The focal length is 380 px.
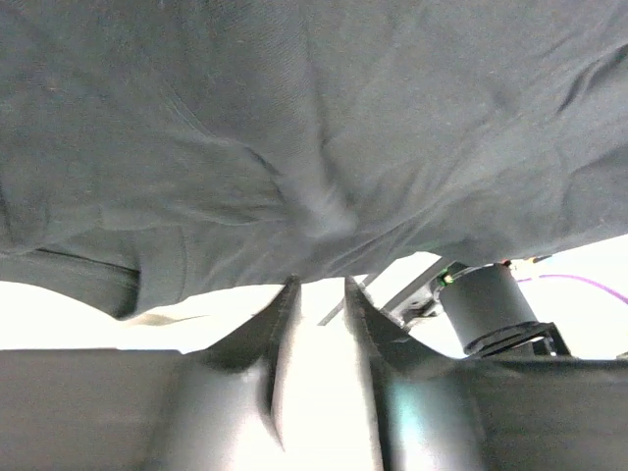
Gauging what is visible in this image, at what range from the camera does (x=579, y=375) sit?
1.27 inches

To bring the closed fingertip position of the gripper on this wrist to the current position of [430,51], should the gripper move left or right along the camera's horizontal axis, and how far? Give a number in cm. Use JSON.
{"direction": "right", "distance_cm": 4.4}

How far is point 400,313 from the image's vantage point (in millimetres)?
366

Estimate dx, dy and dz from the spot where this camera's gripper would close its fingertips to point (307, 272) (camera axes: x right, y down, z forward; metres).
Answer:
(-0.009, 0.007, 0.131)

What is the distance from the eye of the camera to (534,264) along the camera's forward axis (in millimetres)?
353

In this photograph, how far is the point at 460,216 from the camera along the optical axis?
0.834 ft

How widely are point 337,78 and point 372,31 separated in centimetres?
2.2

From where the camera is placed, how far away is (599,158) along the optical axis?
23.5 centimetres

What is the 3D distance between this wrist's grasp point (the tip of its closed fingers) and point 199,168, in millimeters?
81

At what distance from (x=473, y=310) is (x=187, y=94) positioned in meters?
0.243

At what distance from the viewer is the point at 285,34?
0.446 ft

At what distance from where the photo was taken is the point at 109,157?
0.162 m

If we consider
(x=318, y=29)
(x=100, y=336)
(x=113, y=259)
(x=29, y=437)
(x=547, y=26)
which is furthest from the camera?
(x=100, y=336)

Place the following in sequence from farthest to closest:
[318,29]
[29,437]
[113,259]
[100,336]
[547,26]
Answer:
1. [100,336]
2. [113,259]
3. [547,26]
4. [318,29]
5. [29,437]

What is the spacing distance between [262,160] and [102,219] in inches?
3.40

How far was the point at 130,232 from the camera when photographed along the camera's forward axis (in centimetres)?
20.3

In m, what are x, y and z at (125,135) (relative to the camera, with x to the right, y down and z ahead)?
(-0.079, -0.041, 0.155)

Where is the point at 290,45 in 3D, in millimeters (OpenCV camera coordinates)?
(-10, -70, 140)

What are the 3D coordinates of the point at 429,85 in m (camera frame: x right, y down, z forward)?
(0.049, -0.066, 0.169)

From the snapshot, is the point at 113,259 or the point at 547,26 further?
the point at 113,259

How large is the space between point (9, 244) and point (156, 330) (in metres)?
0.120

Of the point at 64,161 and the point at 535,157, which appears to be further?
the point at 535,157

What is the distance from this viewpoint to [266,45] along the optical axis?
138 mm

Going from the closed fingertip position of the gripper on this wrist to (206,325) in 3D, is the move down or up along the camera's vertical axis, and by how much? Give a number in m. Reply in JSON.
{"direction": "down", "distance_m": 0.051}

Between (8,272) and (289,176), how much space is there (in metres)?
0.163

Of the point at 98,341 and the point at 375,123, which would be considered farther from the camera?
the point at 98,341

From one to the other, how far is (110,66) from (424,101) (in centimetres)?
12.8
